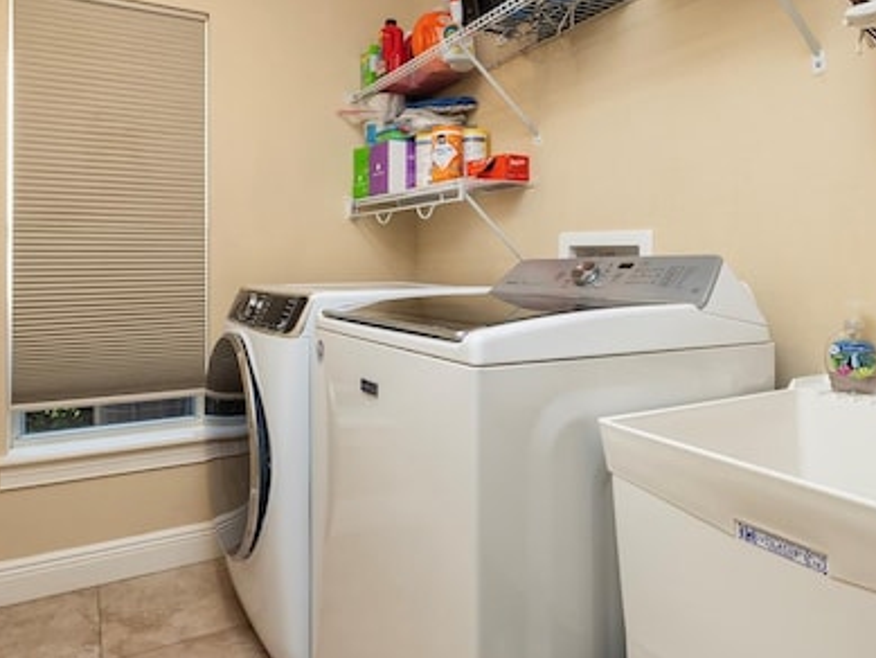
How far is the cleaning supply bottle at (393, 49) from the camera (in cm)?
244.4
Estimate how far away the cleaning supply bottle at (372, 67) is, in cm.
259.8
